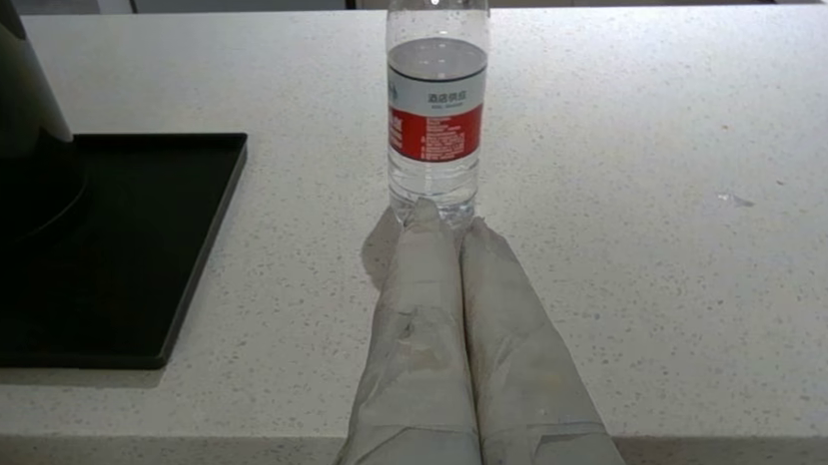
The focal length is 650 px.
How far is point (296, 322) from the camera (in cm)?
40.7
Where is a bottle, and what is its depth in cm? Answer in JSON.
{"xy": [435, 21], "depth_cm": 37.1}
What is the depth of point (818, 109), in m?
0.583
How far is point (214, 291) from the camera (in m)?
0.427
